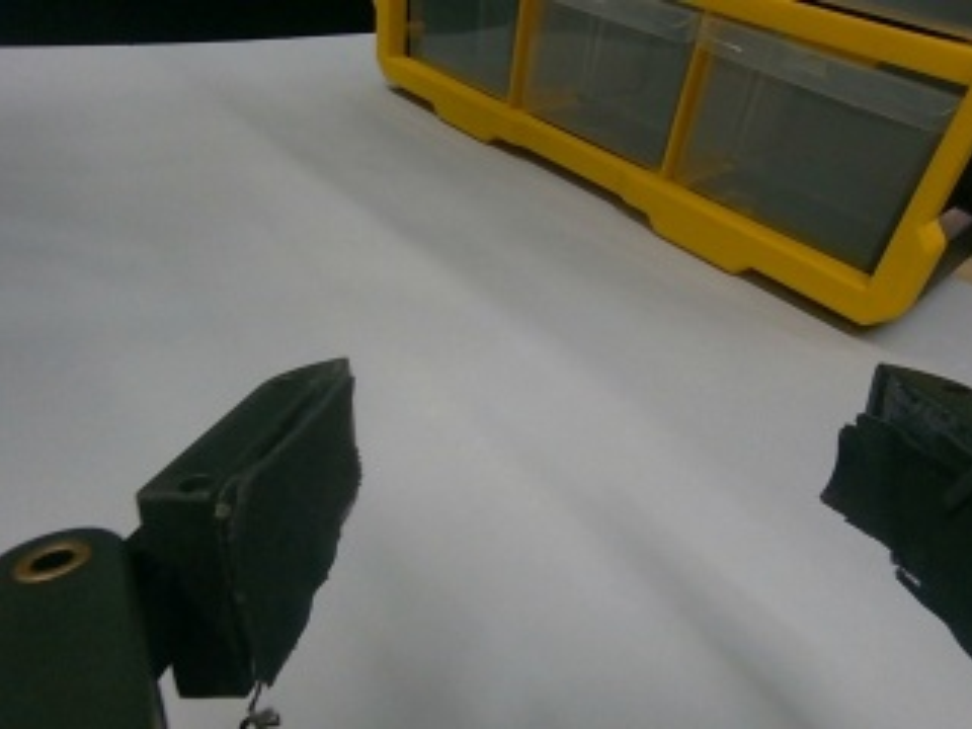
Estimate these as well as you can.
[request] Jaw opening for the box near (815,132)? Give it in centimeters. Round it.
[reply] 11 cm
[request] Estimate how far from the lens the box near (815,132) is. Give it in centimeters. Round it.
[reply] 29 cm
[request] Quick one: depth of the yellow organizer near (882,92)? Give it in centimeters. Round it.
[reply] 26 cm
